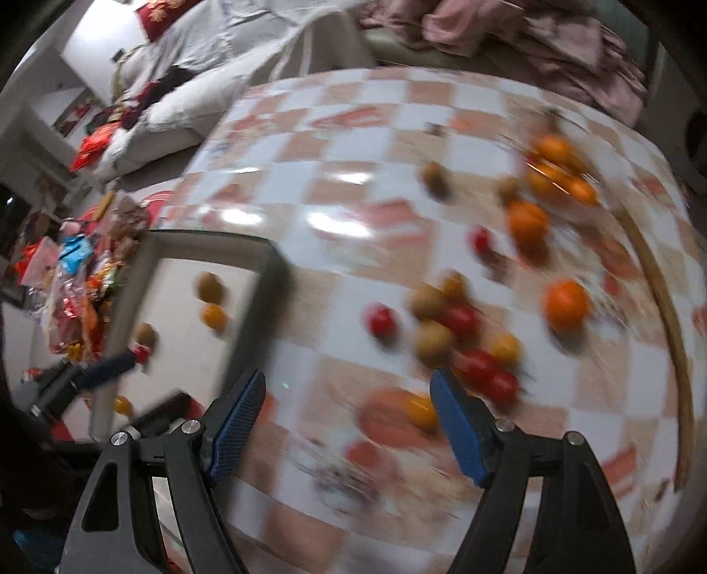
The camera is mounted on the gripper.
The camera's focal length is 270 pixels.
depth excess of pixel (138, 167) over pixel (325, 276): 1.211 metres
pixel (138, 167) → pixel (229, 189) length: 2.049 metres
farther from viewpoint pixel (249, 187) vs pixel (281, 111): Pixel (281, 111)
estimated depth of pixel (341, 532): 0.145 metres
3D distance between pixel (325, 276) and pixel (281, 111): 0.303 metres
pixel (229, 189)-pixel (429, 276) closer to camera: Pixel (429, 276)
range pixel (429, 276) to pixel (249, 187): 0.223 metres
